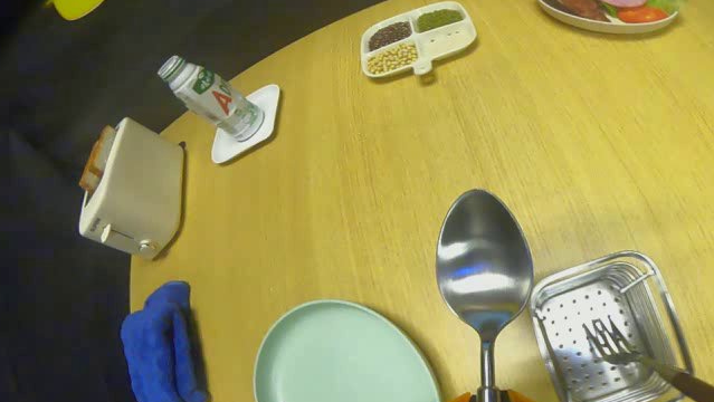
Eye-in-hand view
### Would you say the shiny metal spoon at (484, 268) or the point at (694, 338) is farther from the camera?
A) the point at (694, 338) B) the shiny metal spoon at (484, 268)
A)

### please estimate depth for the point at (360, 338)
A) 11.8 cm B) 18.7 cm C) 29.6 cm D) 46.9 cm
C)

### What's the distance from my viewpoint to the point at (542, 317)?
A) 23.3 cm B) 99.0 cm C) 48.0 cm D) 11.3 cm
A)

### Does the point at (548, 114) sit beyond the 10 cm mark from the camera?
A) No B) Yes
B)

